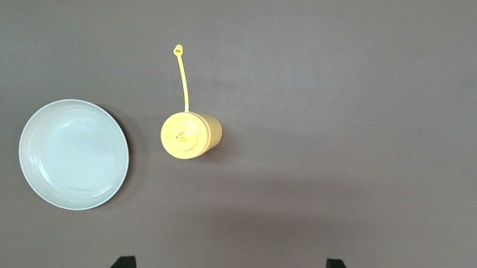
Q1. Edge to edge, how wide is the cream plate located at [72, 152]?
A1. I'd put it at 0.197m.

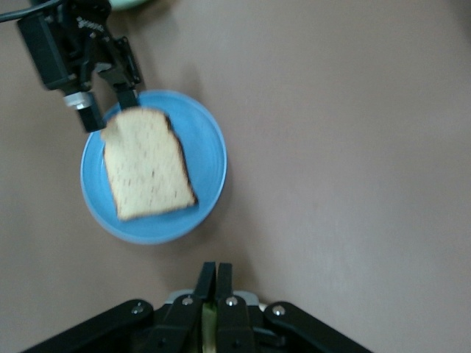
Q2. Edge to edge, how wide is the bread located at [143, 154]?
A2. I'd put it at 0.105m.

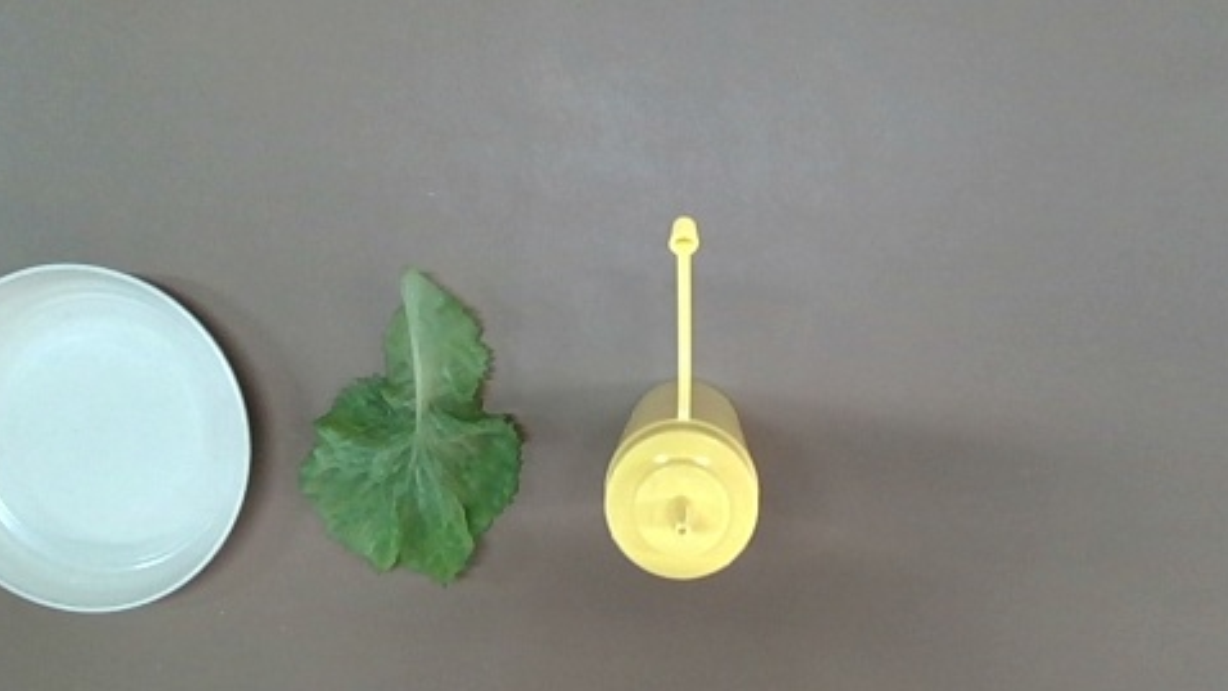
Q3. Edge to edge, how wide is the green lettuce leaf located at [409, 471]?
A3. I'd put it at 0.112m.

